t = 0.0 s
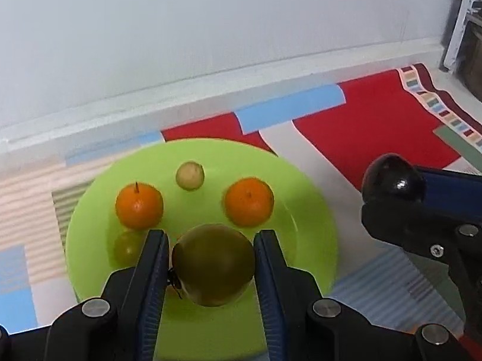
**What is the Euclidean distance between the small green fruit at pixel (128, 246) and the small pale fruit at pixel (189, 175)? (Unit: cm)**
8.9 cm

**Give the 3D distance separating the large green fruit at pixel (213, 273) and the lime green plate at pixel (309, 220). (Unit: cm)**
20.6 cm

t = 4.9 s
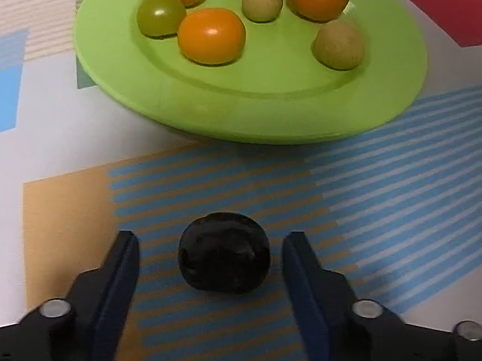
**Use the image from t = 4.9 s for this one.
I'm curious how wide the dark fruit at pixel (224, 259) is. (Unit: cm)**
3.0 cm

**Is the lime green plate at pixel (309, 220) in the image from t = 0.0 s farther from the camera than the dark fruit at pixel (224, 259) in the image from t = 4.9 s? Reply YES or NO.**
YES

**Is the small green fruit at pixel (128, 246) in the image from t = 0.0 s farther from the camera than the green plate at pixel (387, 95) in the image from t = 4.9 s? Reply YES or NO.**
YES

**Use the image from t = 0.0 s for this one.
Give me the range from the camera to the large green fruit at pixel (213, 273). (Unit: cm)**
10.6 cm

